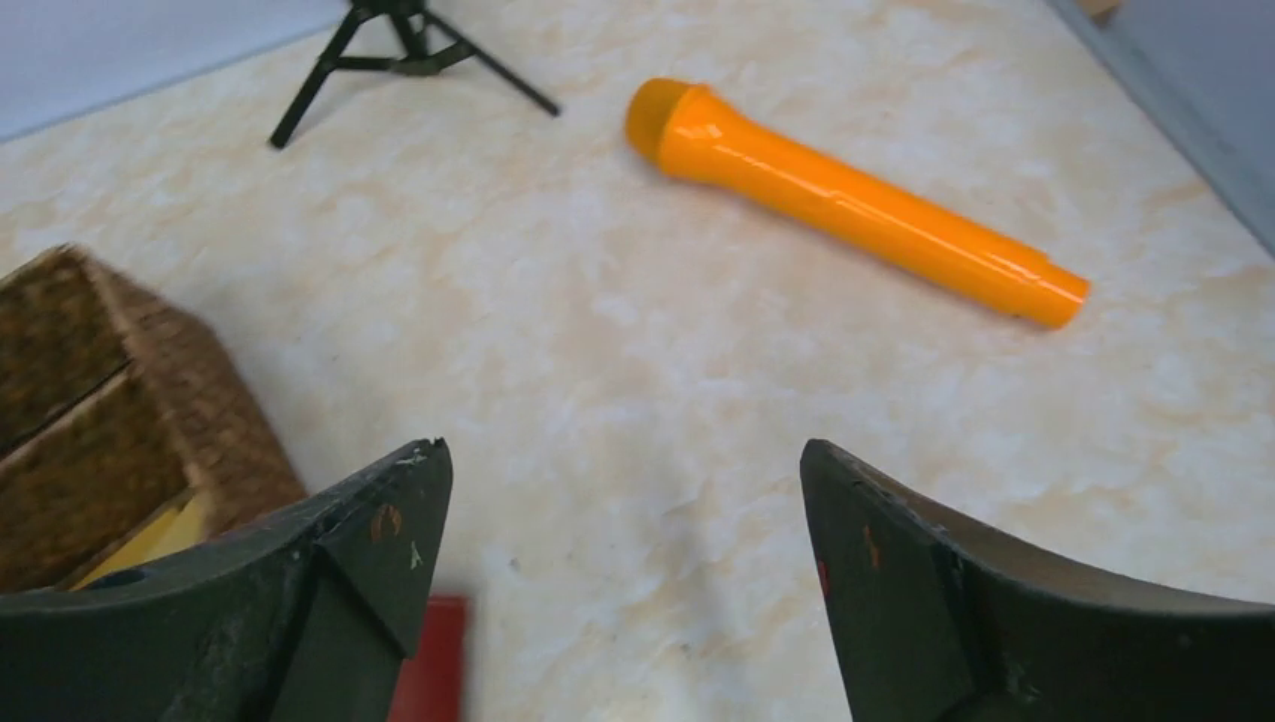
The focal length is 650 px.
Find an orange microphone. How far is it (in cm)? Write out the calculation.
Location: (687, 131)
Edge pixels: (631, 102), (1069, 320)
Span in pixels = sqrt((1069 - 631)^2 + (320 - 102)^2) = 489 px
True span: about 23.0 cm
Depth = focal length * true span / span in pixels = 650 * 23.0 / 489 = 30.6 cm
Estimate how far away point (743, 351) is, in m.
0.317
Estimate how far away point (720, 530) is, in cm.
28.5
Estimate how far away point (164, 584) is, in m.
0.069
